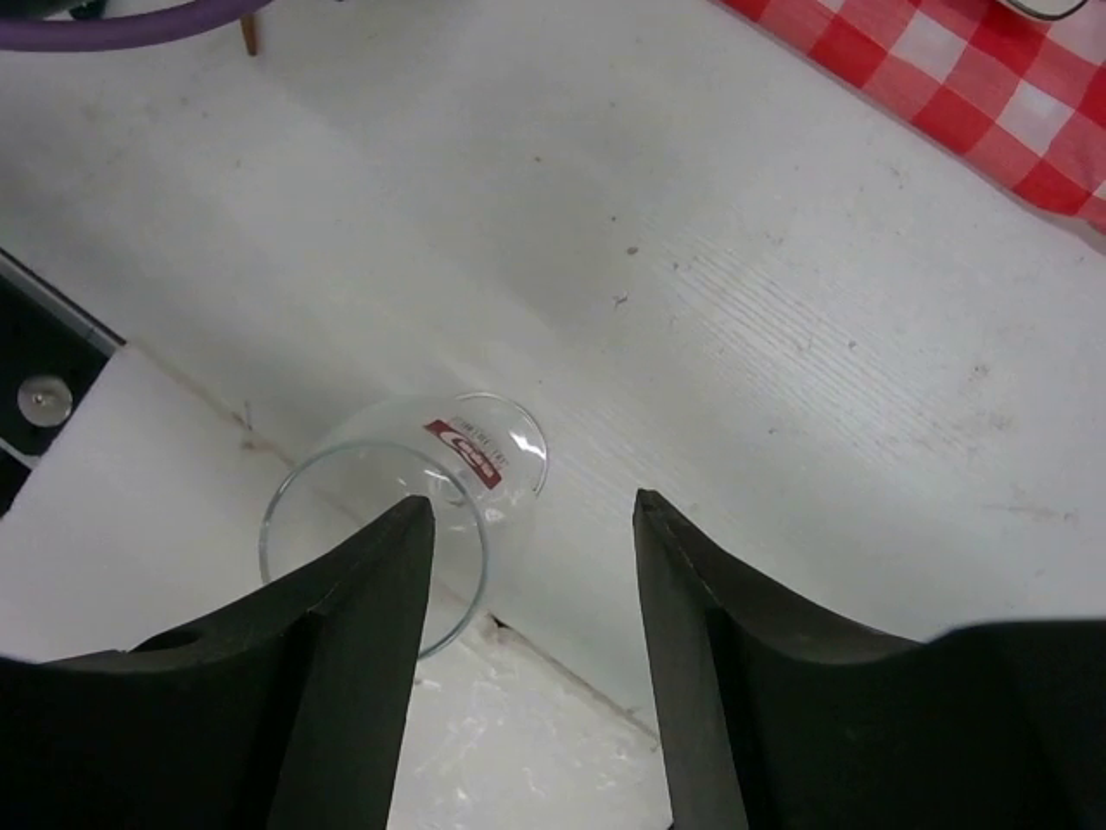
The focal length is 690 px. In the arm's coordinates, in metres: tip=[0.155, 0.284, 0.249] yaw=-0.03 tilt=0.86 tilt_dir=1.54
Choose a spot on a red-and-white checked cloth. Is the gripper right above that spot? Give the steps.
Red-and-white checked cloth: at (1008, 87)
Where the gripper would land: (553, 448)
Gap right in the picture ≈ 0.234 m
Gap up in the picture ≈ 0.181 m
Picture right, in the arm's axes = (cos(yaw), sin(yaw)) = (cos(-0.03), sin(-0.03)) = (1.000, -0.030)
Picture up, in the arm's axes = (-sin(yaw), cos(yaw)) = (0.030, 1.000)
Move = gap right × picture right + gap up × picture up = 0.234 × (1.000, -0.030) + 0.181 × (0.030, 1.000) = (0.239, 0.174) m
New position = tip + move = (0.155, 0.284) + (0.239, 0.174) = (0.394, 0.458) m
Distance to move = √(0.239² + 0.174²) = 0.296 m
Lined up (within 0.02 m)? 0.296 ≥ 0.02, so no
